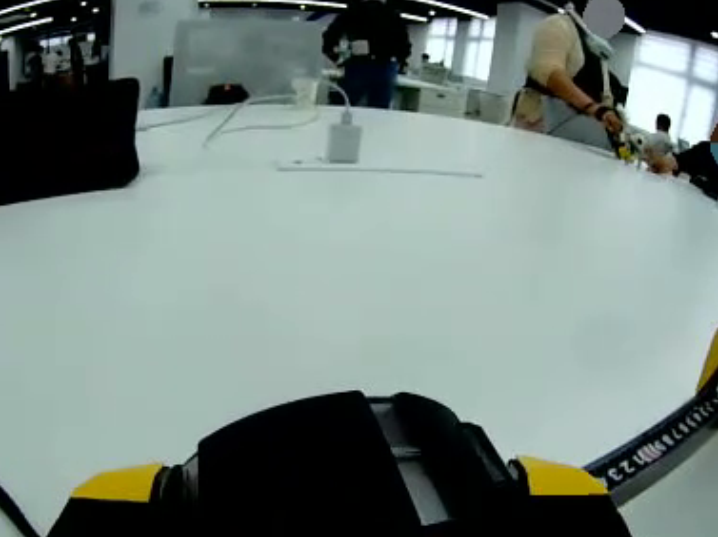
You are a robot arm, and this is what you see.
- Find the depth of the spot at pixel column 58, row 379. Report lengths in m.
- 0.162 m.
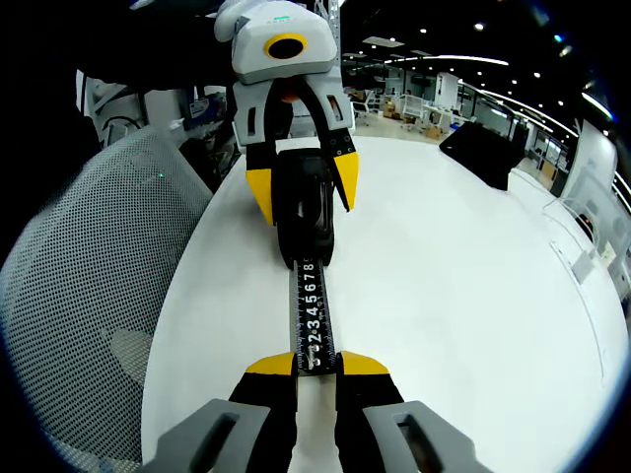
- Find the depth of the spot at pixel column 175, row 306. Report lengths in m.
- 0.147 m.
